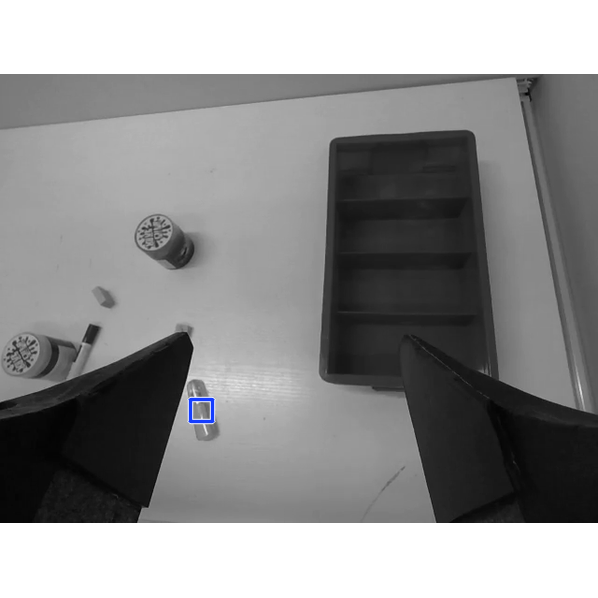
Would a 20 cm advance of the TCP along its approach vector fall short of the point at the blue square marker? No.
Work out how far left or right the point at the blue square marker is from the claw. 14.6 cm to the left.
